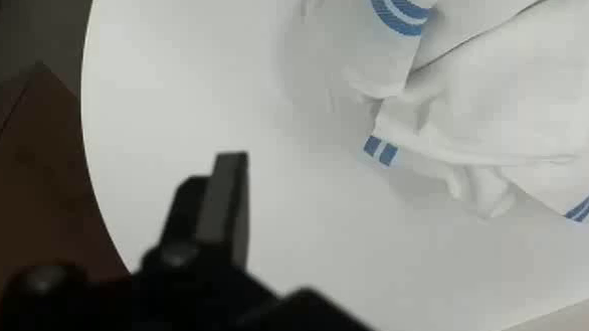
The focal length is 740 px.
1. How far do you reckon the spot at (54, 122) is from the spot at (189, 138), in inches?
It's about 44.5 inches.
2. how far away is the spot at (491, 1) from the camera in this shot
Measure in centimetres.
Estimated at 30.4 centimetres.
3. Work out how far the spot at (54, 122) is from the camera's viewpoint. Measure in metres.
Close to 1.454 metres.
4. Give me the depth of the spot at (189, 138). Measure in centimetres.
The spot at (189, 138) sits about 40.4 centimetres away.
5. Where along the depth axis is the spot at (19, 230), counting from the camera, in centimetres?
That's 130.2 centimetres.
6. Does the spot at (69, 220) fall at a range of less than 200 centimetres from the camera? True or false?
True
